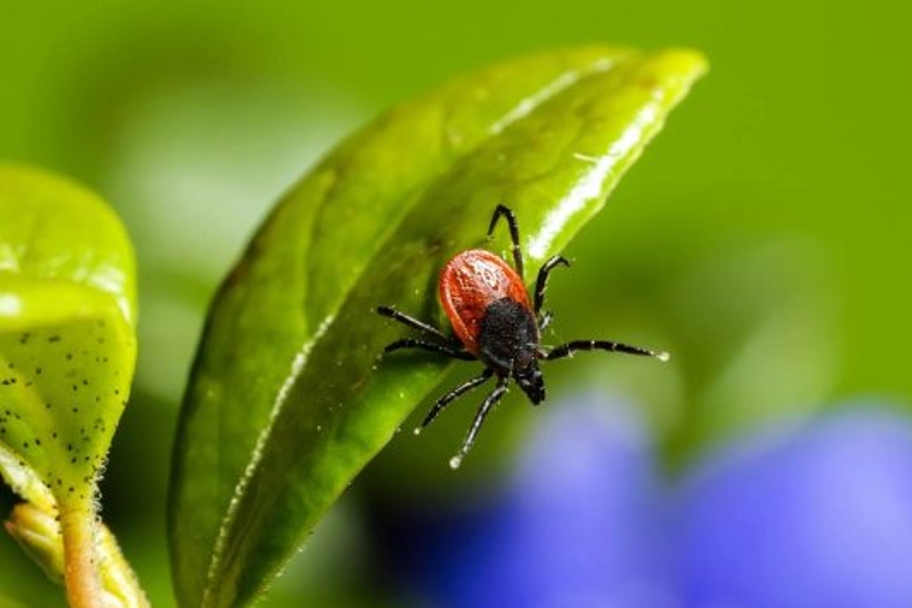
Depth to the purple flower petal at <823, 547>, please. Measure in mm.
In this image, the depth of the purple flower petal at <823, 547> is roughly 81 millimeters.
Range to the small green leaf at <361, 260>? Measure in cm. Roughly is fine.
In camera coordinates, the small green leaf at <361, 260> has a depth of 5 centimeters.
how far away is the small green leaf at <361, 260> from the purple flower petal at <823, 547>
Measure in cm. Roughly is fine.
Between the purple flower petal at <823, 547> and the small green leaf at <361, 260>, the distance is 4 centimeters.
